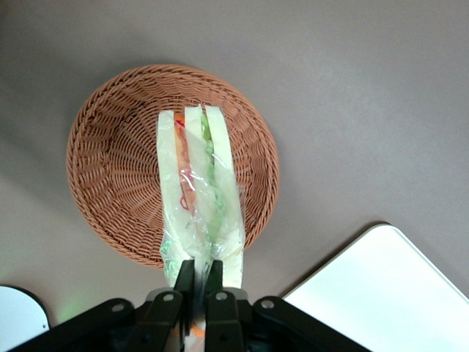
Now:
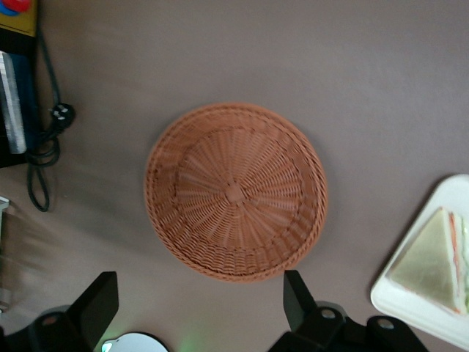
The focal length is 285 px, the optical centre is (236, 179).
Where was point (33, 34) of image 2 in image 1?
out of view
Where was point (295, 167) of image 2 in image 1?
[251, 167]
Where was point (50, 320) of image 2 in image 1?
on the gripper
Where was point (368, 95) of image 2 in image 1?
[346, 122]
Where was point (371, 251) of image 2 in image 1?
[291, 269]
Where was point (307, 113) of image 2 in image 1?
[282, 116]
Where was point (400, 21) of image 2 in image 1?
[402, 62]
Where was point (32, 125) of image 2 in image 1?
out of view
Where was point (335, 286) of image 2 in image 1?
[246, 291]
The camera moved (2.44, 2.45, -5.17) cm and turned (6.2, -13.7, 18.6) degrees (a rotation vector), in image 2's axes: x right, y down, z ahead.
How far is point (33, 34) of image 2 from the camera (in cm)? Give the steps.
In image 1: out of view, so can't triangulate
Depth by eye ≈ 47.9 cm
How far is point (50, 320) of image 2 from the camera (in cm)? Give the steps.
In image 1: it moves with the camera, so can't triangulate
Depth by eye ≈ 10.0 cm
